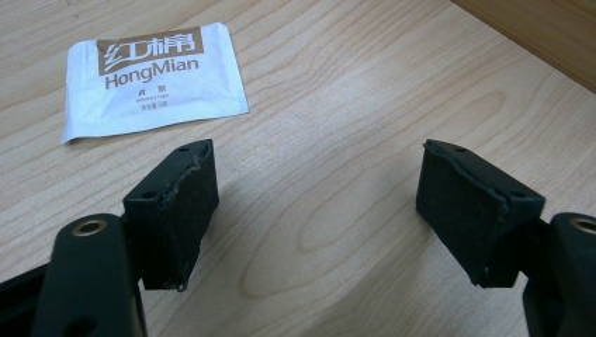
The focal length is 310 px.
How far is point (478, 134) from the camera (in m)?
0.115
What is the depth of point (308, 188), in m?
0.105
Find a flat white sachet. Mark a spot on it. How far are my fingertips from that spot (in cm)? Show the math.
Where the fingertips would meet: at (311, 155), depth ≈ 10.8 cm
Flat white sachet: at (151, 76), depth ≈ 11.9 cm
Forward = object depth − fingertip depth = 11.9 − 10.8 = 1.1 cm
Right of the fingertips ≈ -6.2 cm
Down from the fingertips ≈ -3.2 cm
Distance = √(forward² + right² + down²) = √(1.1² + (-6.2)² + (-3.2)²) = 7.1 cm
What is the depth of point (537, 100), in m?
0.122
